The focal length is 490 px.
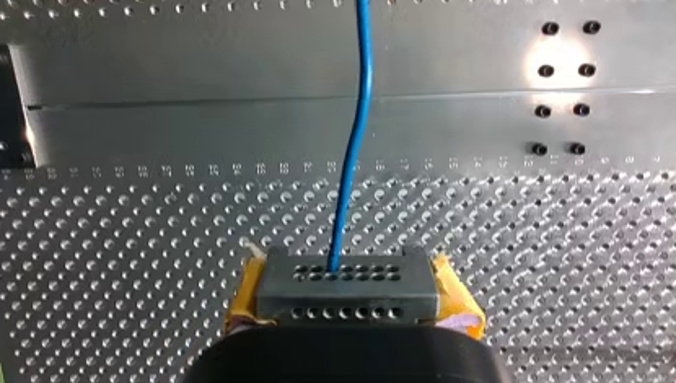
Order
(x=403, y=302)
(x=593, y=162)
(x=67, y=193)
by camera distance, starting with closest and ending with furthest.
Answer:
(x=403, y=302), (x=593, y=162), (x=67, y=193)

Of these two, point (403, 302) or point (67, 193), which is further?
point (67, 193)

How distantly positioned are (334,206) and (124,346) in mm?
247

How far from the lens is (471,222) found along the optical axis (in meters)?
0.417

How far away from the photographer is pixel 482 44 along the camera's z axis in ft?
1.237

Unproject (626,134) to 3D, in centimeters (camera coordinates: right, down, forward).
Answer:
(22.8, -4.5, 39.1)

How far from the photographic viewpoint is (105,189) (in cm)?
42.3

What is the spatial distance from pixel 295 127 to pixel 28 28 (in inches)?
8.71

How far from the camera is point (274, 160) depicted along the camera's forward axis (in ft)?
1.344

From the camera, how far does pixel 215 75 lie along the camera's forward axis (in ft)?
1.286

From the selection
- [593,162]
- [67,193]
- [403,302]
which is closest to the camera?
[403,302]

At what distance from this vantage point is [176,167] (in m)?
0.414

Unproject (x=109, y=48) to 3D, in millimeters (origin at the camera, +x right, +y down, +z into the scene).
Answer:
(-179, -112, 389)

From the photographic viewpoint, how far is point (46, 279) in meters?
0.449

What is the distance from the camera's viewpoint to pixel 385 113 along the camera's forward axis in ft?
1.295

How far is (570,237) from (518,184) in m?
0.068

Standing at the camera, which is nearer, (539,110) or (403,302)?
(403,302)

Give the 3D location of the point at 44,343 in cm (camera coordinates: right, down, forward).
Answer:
(-28.2, 14.6, 47.0)

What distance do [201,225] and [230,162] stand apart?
0.211 ft

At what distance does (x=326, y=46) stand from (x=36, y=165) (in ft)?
0.869

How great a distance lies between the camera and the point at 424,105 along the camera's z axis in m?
0.391

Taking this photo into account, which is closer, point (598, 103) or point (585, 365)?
point (598, 103)

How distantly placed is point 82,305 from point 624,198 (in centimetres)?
48.8
